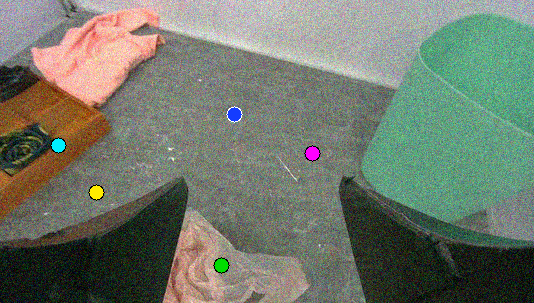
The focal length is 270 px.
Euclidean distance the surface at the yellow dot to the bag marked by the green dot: 289 millimeters
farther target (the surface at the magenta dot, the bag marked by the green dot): the surface at the magenta dot
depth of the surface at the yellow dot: 477 millimeters
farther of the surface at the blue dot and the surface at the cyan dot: the surface at the blue dot
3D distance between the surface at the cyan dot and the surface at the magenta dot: 465 millimeters
